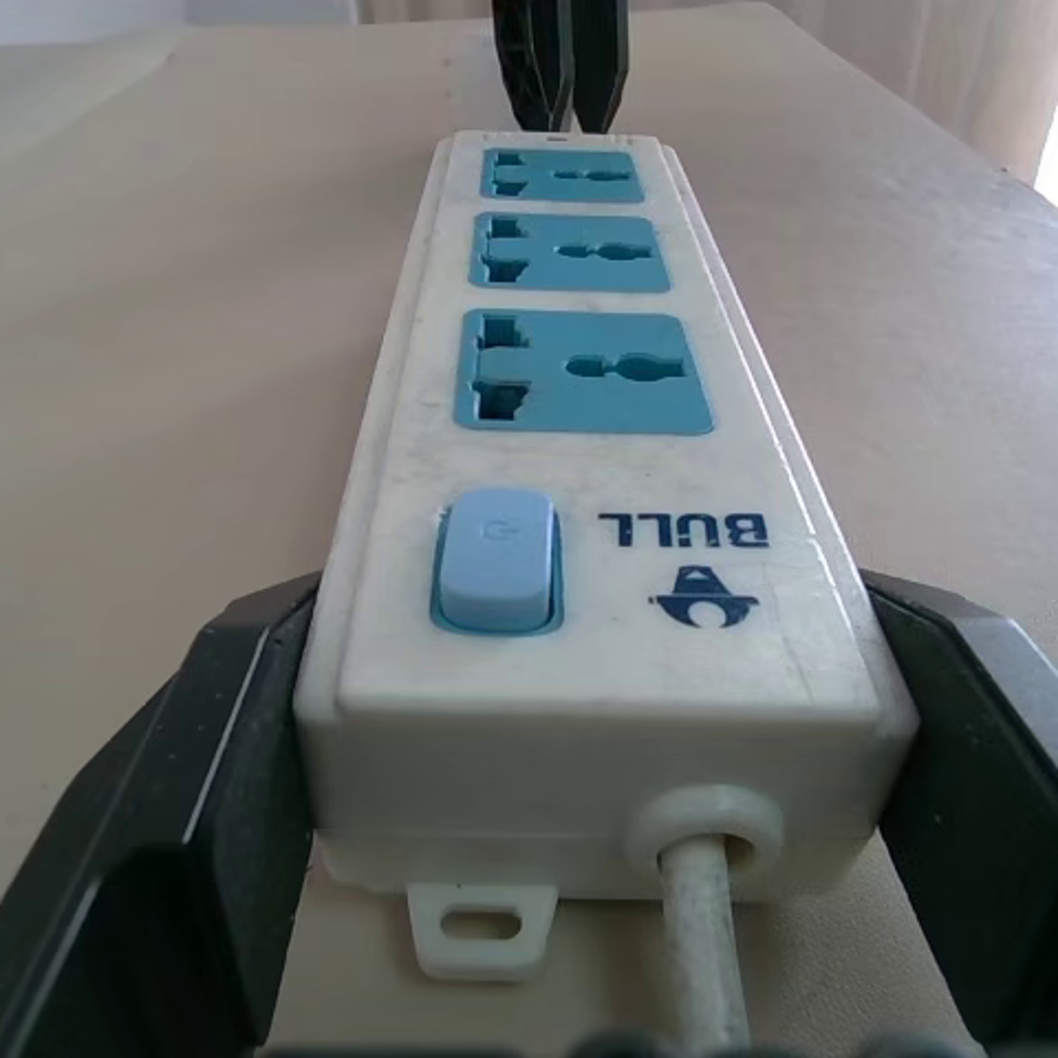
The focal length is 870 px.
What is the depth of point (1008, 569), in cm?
14.0
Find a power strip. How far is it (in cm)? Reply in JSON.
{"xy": [598, 649], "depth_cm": 8.0}
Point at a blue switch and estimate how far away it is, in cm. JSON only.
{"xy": [494, 578], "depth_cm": 8.2}
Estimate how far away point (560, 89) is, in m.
0.267
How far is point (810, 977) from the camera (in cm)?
9.1
